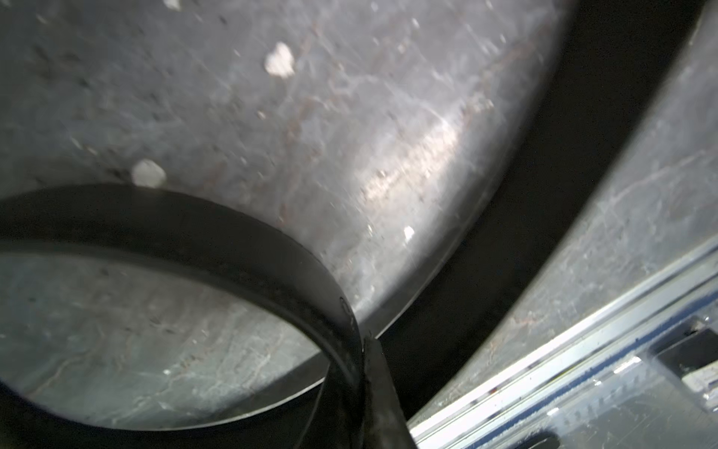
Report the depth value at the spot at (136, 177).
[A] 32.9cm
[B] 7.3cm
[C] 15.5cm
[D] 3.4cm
[B]
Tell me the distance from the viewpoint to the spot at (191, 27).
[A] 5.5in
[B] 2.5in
[B]
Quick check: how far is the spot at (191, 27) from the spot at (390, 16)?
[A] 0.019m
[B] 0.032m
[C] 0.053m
[C]
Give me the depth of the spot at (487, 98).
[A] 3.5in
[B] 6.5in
[A]
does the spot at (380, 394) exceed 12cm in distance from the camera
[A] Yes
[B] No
[B]
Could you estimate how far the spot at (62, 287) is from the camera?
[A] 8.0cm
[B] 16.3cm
[A]
